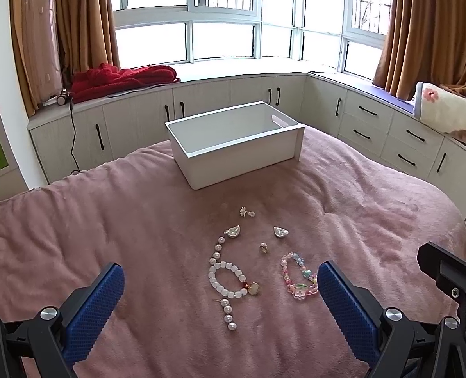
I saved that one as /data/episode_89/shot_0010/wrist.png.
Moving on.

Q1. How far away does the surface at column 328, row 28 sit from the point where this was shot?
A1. 1.808m

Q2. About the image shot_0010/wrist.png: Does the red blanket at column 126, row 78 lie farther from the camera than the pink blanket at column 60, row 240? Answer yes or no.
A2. Yes

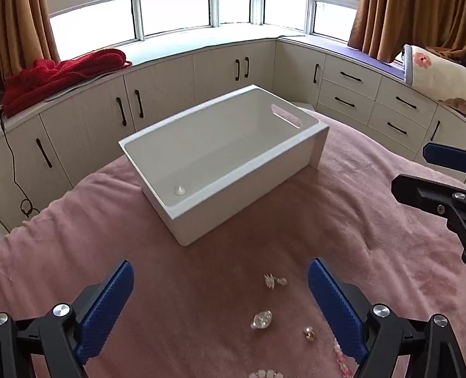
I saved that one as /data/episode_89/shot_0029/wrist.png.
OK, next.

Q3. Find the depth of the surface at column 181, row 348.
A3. 0.231m

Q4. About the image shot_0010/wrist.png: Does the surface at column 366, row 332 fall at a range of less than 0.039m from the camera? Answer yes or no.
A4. No

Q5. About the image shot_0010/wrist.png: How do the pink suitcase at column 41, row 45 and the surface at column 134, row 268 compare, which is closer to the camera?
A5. The surface at column 134, row 268

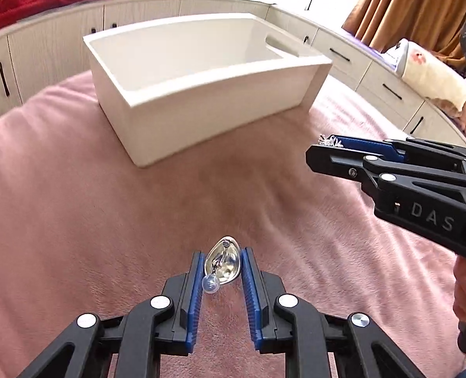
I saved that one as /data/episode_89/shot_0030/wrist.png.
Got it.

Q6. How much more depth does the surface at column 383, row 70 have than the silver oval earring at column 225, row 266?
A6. 0.873m

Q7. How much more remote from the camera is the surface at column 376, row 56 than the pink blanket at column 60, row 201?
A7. 0.827m

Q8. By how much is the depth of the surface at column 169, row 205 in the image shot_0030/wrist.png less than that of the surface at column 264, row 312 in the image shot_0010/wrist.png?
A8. 0.088m

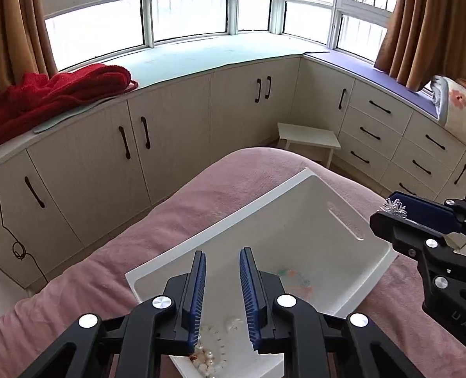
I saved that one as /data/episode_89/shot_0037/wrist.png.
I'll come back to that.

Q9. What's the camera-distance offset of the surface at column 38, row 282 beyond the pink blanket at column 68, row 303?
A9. 0.404m

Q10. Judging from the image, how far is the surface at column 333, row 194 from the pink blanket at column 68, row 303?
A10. 0.441m

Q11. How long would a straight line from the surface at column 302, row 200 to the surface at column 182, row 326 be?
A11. 0.330m

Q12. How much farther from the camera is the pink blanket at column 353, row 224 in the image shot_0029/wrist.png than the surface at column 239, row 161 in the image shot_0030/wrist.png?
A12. 0.077m

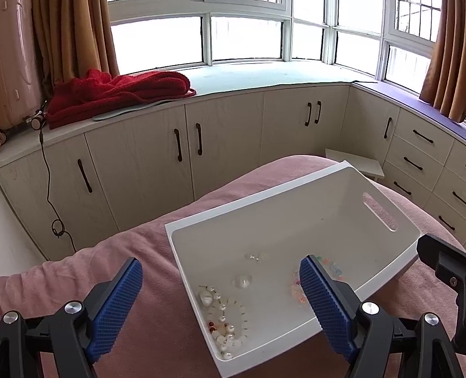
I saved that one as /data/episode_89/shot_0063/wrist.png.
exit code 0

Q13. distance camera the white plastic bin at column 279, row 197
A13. 0.309m

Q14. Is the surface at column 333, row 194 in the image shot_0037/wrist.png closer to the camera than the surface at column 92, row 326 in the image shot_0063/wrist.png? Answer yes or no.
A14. No

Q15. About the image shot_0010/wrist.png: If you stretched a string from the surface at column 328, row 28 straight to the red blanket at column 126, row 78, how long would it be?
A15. 1.953m

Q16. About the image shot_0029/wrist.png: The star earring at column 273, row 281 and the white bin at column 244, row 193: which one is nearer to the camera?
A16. The star earring

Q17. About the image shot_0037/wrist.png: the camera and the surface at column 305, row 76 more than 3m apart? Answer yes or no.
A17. No

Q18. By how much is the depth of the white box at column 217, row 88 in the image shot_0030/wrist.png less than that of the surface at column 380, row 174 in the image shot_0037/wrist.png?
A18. 1.008m

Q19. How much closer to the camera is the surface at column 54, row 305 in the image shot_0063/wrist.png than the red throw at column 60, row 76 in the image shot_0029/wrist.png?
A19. 0.376m

